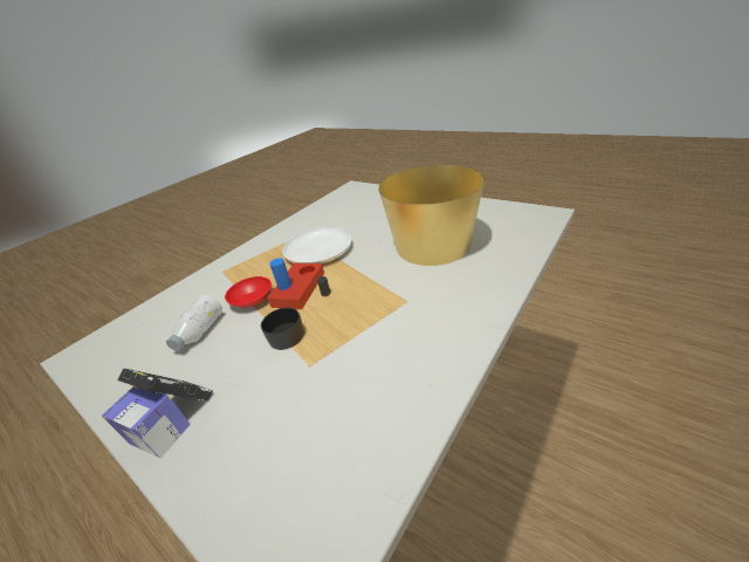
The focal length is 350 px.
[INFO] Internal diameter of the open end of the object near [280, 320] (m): 0.070
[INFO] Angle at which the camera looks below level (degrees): 35
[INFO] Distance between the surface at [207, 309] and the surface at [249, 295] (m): 0.107
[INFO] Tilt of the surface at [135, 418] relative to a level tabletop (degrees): 1
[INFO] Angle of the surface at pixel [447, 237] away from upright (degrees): 9
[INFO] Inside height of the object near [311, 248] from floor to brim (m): 0.019
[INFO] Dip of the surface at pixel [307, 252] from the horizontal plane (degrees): 0
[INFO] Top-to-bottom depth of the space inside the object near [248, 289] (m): 0.024
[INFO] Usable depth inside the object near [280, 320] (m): 0.037
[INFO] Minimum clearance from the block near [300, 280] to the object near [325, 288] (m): 0.022
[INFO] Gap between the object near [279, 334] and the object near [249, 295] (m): 0.081
